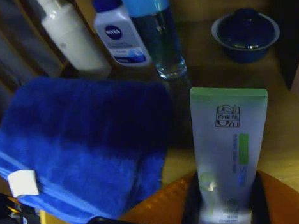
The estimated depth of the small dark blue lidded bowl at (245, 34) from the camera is 178 mm.
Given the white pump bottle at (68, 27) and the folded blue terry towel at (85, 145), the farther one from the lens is the white pump bottle.
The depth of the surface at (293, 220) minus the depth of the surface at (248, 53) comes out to -129 mm.
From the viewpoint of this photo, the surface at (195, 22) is 288 mm away.
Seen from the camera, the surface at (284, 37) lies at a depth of 210 mm.
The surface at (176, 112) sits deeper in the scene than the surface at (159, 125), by 31 mm.
